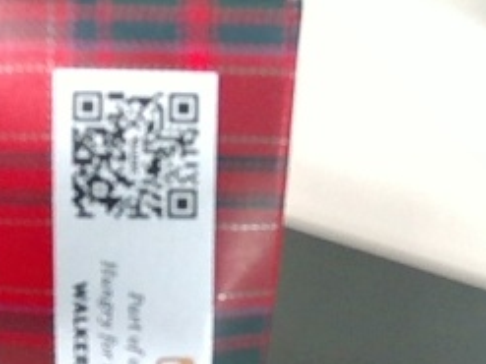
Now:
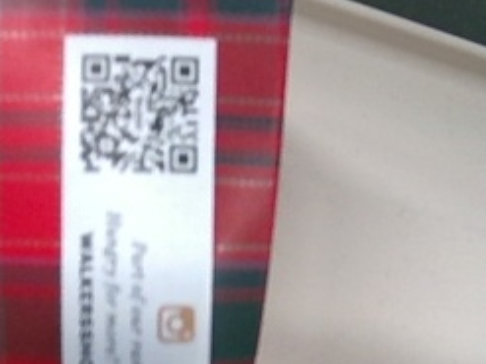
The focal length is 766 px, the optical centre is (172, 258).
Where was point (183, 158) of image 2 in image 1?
moved
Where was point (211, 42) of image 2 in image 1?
moved
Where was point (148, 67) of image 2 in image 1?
moved
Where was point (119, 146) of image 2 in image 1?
moved
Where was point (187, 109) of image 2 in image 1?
moved
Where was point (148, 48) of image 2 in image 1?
moved
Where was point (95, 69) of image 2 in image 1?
moved
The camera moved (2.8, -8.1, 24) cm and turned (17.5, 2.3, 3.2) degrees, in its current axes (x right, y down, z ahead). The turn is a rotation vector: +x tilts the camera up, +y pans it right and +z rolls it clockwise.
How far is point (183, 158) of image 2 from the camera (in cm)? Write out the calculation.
Same point in image 1: it moved, so can't triangulate
Depth by eye ≈ 9.5 cm
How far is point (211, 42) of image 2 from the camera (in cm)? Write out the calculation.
Same point in image 1: it moved, so can't triangulate
Depth by eye ≈ 9.0 cm
